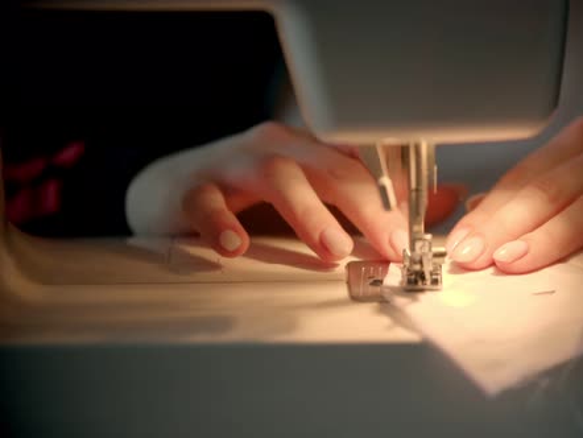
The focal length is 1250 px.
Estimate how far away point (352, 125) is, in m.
0.496
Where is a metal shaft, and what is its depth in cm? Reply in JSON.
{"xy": [417, 190], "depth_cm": 52.5}
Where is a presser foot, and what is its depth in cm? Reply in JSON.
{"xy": [422, 265], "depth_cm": 54.5}
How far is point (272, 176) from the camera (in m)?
0.626
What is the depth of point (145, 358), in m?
0.492
